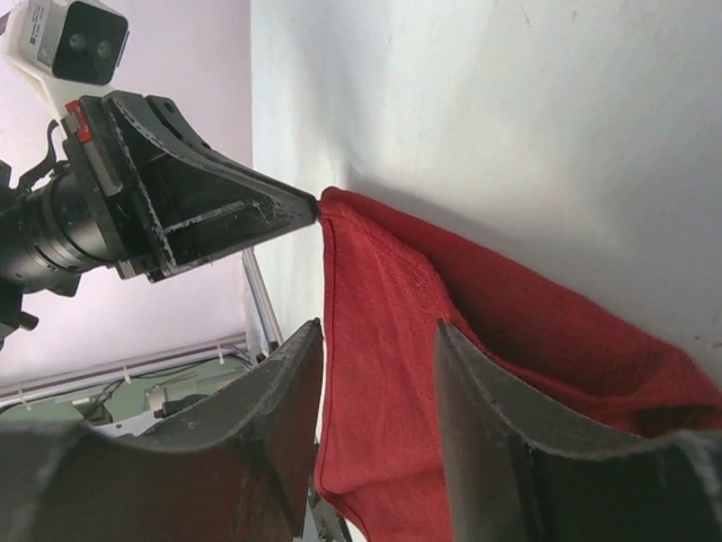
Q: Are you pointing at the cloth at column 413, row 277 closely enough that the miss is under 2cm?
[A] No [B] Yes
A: [A]
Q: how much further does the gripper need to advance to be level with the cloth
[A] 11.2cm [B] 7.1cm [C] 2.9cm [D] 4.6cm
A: [D]
